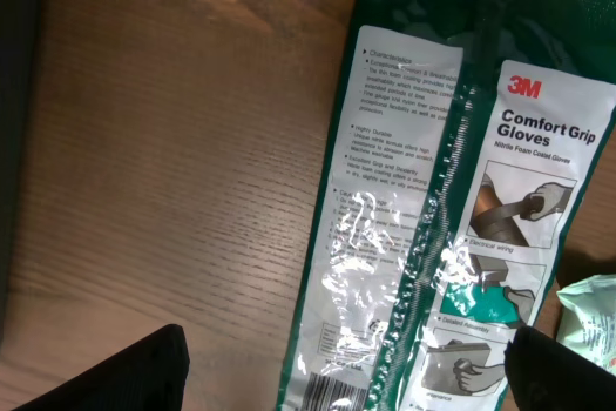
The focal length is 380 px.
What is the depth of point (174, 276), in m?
0.228
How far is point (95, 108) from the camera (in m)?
0.202
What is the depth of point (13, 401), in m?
0.261
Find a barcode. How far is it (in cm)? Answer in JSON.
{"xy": [332, 399], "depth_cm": 22.9}
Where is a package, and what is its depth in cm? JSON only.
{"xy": [486, 82], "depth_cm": 17.7}
